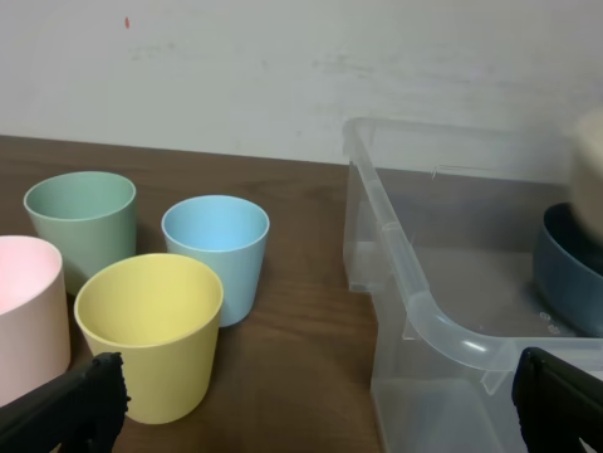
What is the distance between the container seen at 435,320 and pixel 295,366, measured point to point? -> It comes to 6.5 inches.
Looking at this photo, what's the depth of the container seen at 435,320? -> 6.4 inches from the camera.
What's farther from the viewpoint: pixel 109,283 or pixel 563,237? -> The more distant is pixel 563,237.
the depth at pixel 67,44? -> Looks like 21.2 inches.
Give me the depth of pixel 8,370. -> Its depth is about 9.1 inches.
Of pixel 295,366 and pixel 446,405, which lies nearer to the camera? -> Pixel 446,405.
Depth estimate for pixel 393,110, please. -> Maybe 22.5 inches.
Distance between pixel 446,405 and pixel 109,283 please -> Close to 7.9 inches.
